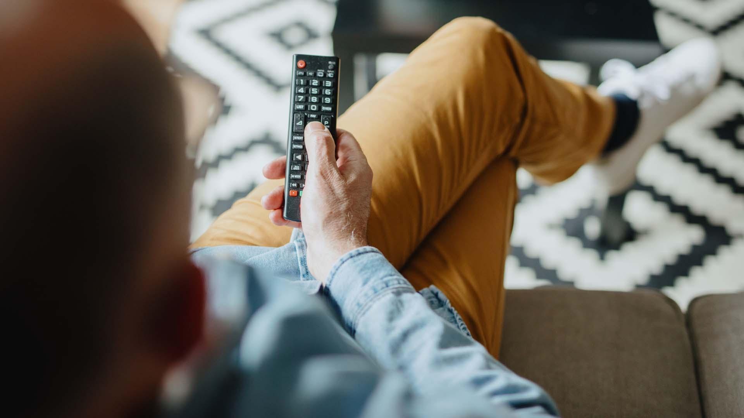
- deeper of the remote control at (303,112) and the light blue denim sleeve at (420,336): the remote control
- camera depth of the white sneaker at (654,103): 1208mm
- the spot at (35,113)/the black sock at (622,122) closer to camera: the spot at (35,113)
- Euclidean the remote control at (303,112)–the light blue denim sleeve at (420,336): 283mm
- measured depth of the spot at (173,137): 583mm
- camera distance the spot at (703,142) minus the spot at (74,196): 898mm
